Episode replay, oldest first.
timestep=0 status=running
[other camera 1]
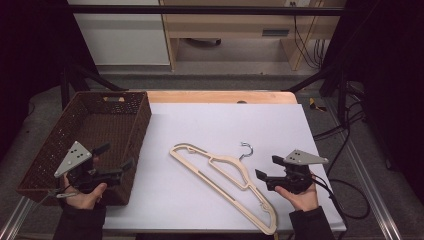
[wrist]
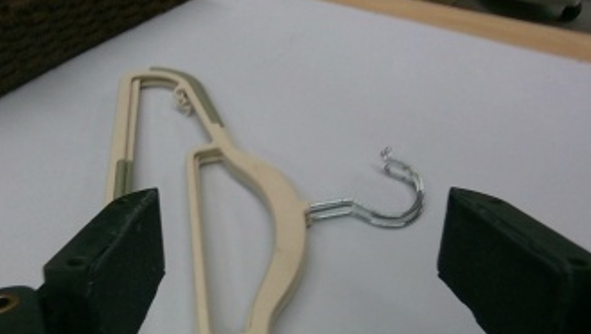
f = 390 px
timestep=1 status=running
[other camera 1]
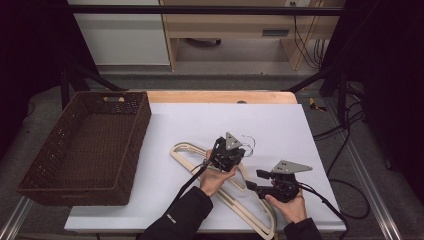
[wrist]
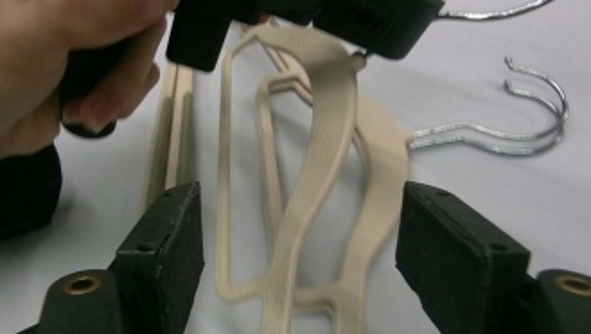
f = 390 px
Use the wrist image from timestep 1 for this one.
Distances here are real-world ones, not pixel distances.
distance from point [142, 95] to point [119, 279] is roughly 106 mm
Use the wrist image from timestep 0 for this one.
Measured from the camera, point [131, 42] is 448 mm away.
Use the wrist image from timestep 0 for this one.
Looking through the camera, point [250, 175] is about 276 mm away.
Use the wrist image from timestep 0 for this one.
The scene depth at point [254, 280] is 225 mm.
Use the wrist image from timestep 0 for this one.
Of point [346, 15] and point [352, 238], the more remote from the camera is point [346, 15].
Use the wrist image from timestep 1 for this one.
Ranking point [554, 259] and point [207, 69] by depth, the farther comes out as point [554, 259].
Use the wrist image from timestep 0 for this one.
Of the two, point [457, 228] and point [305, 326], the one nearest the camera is point [457, 228].
